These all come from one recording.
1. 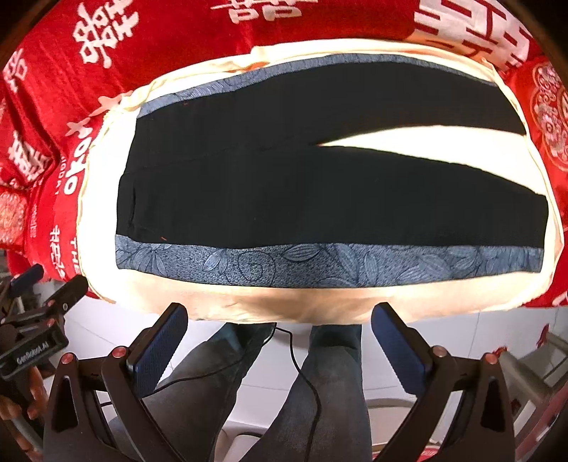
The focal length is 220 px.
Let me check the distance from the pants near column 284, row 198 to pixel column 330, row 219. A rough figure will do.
61 millimeters
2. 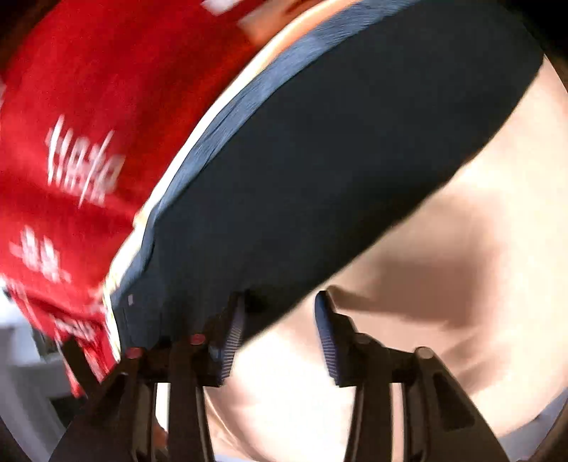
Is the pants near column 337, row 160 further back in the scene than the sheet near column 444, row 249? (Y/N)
Y
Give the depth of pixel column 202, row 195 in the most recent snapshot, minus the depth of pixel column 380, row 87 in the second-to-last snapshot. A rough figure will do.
-42 millimeters
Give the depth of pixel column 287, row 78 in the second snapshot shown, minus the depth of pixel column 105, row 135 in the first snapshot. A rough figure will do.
-227 millimeters
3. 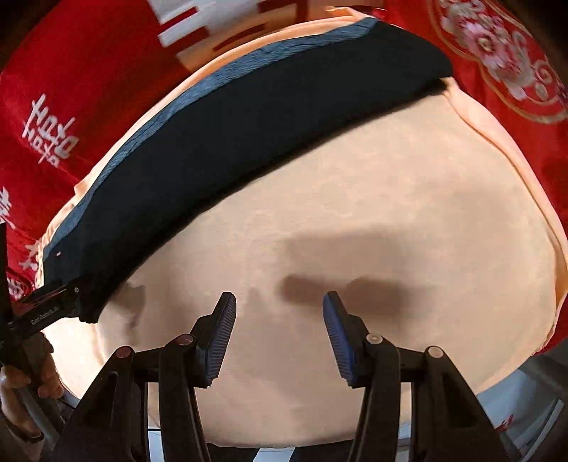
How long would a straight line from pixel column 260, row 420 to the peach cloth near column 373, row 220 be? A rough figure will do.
216 millimeters
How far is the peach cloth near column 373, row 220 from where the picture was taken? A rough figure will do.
163 millimeters
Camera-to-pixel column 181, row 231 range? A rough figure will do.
212 millimeters
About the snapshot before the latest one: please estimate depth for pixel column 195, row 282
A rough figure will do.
201 millimeters
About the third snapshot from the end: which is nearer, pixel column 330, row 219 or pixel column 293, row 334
Pixel column 330, row 219
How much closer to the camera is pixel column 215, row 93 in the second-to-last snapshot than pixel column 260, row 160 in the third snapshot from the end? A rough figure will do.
61 millimeters
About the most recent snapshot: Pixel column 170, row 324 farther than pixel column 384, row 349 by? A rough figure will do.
133 millimeters
